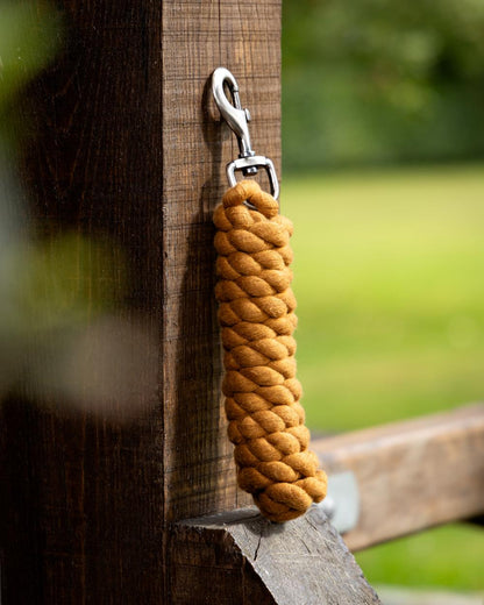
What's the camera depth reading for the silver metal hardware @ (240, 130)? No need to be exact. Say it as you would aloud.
One hundred thirty-three centimetres
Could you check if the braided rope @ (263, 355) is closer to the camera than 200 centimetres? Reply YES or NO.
YES
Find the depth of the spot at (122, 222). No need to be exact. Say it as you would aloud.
One hundred thirty-two centimetres
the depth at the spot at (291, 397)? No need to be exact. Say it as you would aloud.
One hundred thirty-two centimetres
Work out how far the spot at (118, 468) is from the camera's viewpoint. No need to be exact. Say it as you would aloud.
One hundred thirty-three centimetres
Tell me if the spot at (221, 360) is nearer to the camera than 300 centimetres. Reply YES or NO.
YES
